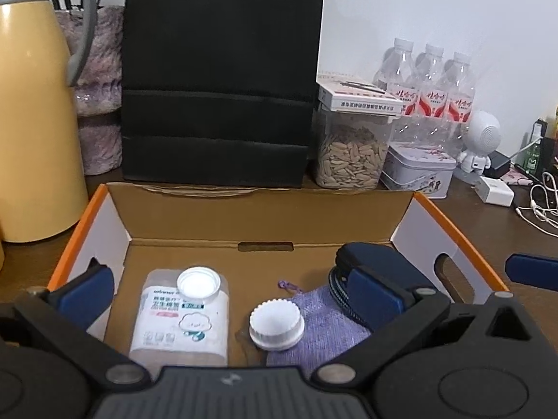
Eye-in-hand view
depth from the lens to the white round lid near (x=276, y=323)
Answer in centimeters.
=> I'd say 24.1 cm.
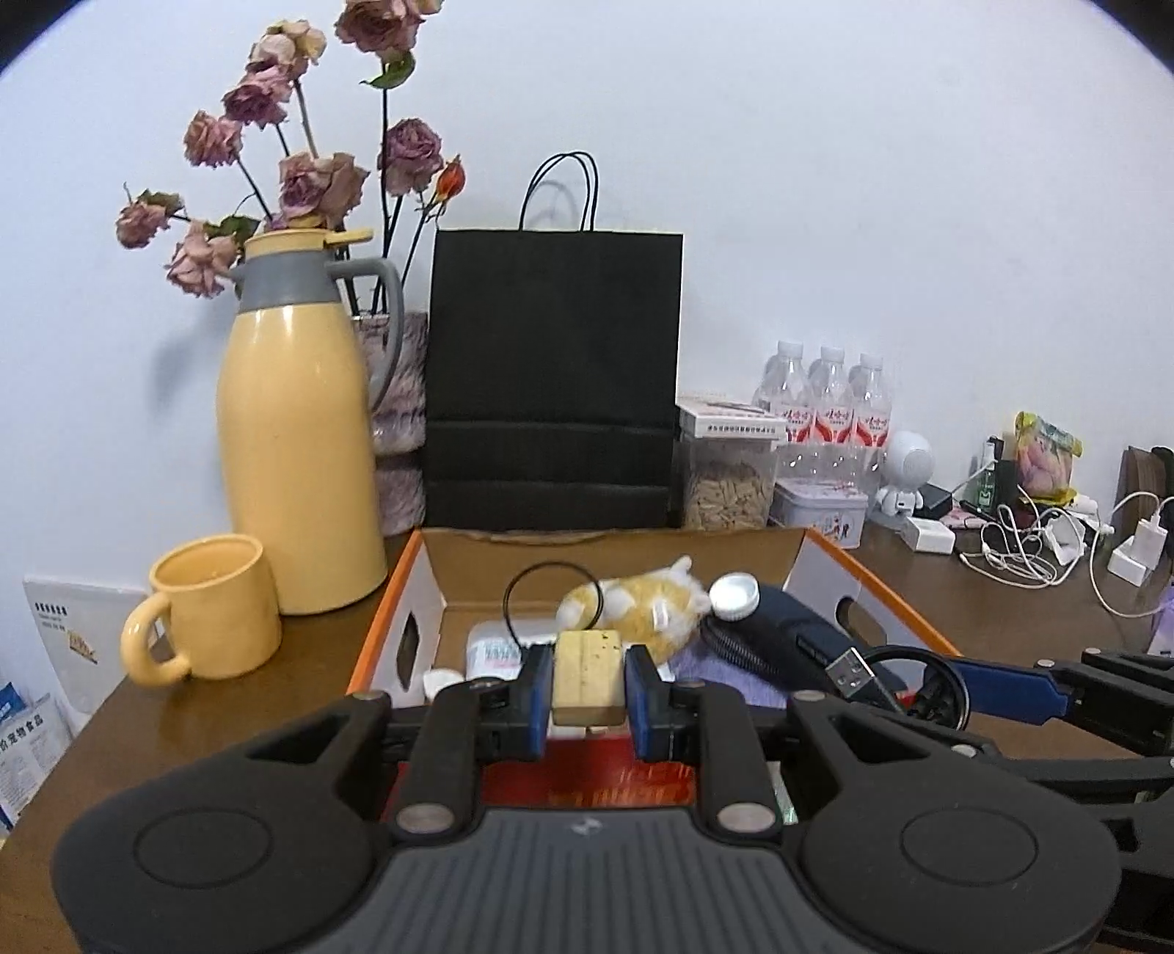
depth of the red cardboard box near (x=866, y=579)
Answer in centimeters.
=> I'd say 35.8 cm.
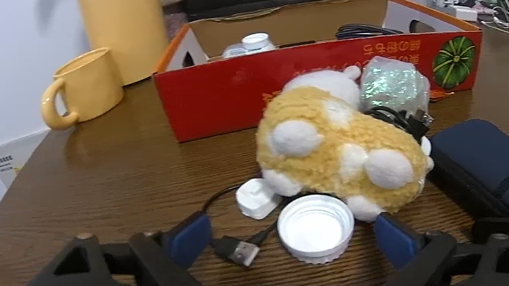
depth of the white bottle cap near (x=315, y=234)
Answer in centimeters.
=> I'd say 15.3 cm.
